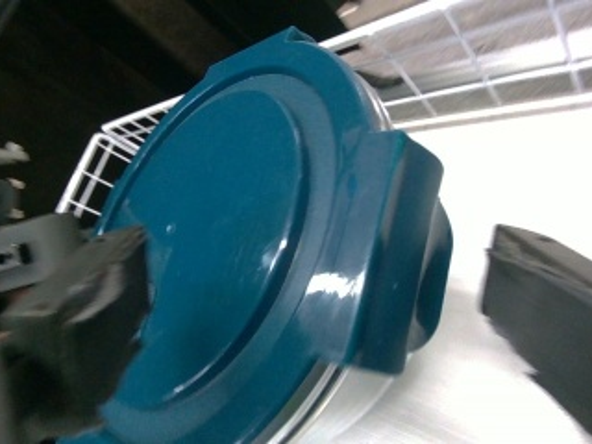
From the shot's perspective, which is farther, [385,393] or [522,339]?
[385,393]

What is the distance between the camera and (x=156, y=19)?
1.21m

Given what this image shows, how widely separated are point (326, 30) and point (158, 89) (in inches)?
21.51

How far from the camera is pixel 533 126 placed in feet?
1.11

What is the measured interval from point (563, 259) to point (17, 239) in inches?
6.86

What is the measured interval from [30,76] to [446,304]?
3.613 feet

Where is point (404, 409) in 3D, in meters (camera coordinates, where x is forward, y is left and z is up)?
(0.314, -0.084, -0.146)

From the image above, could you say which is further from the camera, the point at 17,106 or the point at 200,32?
the point at 200,32

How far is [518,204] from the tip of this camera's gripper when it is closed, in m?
0.27

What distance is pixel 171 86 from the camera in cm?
126.9

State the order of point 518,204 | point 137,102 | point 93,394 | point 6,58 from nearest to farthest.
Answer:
point 93,394, point 518,204, point 6,58, point 137,102

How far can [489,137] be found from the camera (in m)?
0.36

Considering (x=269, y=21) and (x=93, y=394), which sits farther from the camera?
(x=269, y=21)

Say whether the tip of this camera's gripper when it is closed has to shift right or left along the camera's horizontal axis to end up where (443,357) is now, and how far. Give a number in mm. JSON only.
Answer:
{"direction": "right", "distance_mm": 108}

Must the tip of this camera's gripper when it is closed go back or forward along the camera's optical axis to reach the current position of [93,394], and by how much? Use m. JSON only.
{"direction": "back", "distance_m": 0.042}

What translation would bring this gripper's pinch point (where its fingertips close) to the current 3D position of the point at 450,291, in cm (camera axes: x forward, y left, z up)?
(21.4, -11.9, -4.9)

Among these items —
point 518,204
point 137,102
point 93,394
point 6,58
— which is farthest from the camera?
point 137,102

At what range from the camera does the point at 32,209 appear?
1000 millimetres

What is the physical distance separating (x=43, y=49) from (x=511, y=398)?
1200 mm

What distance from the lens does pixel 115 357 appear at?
77 mm

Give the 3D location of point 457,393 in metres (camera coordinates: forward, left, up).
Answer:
(0.295, -0.117, -0.124)

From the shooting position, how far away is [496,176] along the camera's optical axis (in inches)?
13.45

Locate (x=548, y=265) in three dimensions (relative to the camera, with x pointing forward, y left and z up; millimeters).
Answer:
(72, -44, -8)

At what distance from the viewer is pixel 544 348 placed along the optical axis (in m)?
0.07

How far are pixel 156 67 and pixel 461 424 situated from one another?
1253 millimetres

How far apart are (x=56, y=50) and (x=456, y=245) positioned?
1111mm

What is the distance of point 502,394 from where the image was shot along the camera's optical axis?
0.28 m
